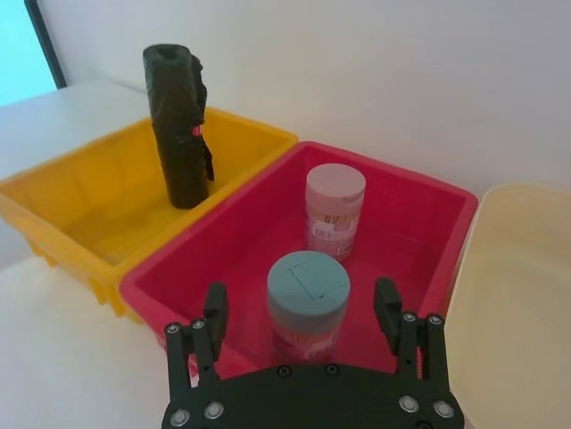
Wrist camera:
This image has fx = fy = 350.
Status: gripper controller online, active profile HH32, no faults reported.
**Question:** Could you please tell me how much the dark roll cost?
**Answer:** Sorry, the photo can't tell me.

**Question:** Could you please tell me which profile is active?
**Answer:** The active profile is HH32.

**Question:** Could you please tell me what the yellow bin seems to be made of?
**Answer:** It seems to be plastic.

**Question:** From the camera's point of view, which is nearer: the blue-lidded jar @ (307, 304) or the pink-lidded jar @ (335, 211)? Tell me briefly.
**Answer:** The blue-lidded jar, I think.

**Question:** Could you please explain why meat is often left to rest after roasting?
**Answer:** Resting helps the meat hold on to its juices when it is sliced.

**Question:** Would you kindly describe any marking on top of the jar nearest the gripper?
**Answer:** Its lid has thin dark lines that form an angular outline.

